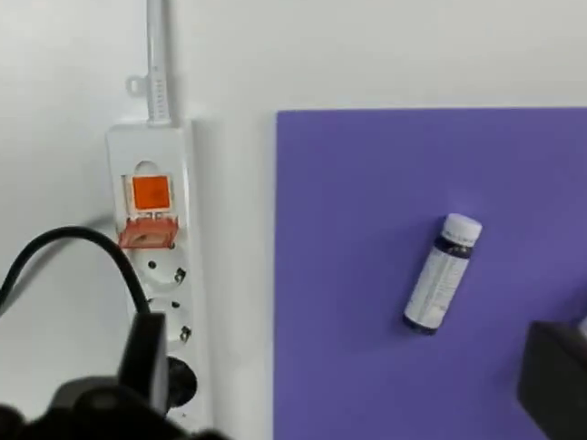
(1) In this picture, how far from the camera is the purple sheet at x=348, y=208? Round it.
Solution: 17 in
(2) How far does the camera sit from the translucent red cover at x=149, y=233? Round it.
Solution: 16 in
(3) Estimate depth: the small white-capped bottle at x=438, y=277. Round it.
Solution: 17 in
